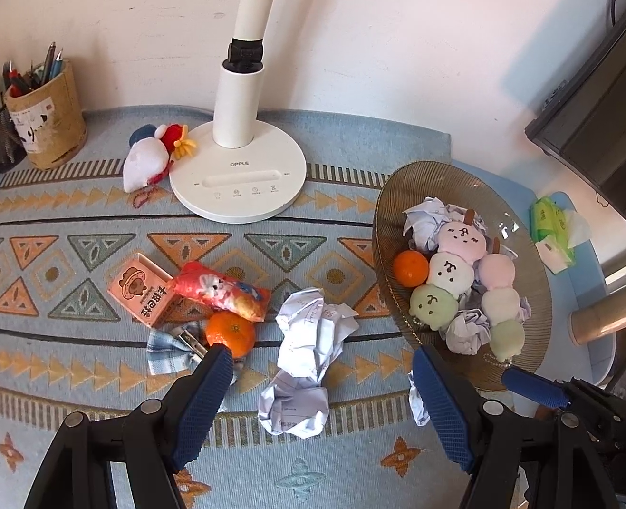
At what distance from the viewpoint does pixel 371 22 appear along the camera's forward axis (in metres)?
0.253

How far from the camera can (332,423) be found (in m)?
0.226

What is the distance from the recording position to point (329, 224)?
322mm

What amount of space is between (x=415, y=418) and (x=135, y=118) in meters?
0.490

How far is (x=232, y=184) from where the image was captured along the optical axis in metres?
0.291

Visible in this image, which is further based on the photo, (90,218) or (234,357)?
(90,218)

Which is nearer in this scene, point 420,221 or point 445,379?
point 445,379

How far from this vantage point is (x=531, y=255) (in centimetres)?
31.6

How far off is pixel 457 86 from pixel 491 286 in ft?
0.933

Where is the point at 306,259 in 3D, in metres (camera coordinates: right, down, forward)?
(-0.006, 0.005, 0.294)

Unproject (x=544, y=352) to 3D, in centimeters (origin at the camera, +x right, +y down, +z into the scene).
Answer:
(25.9, 10.6, 23.8)

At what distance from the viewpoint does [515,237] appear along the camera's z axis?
332mm

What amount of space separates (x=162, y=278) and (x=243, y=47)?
220mm

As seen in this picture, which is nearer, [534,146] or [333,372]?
[333,372]

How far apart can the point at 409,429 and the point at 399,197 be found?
0.784 feet

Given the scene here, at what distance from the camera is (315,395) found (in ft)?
0.711

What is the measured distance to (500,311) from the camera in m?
0.252
